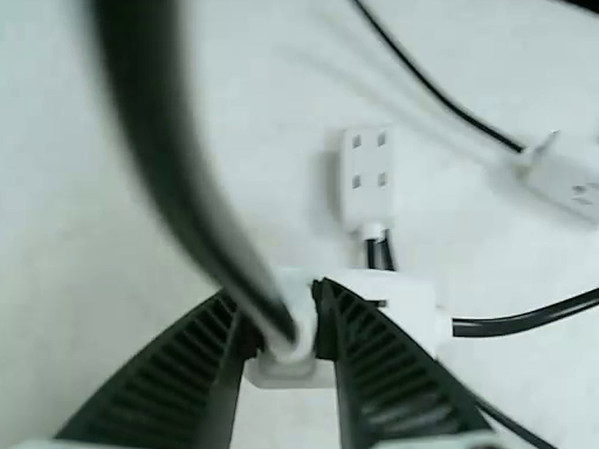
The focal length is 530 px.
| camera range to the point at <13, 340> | 9.1 inches |
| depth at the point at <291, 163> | 10.8 inches |
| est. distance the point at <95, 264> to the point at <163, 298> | 1.4 inches |
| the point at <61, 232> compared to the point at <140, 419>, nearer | the point at <140, 419> |
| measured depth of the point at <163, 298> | 9.4 inches |
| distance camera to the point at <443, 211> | 10.3 inches |
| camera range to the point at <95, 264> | 9.7 inches |
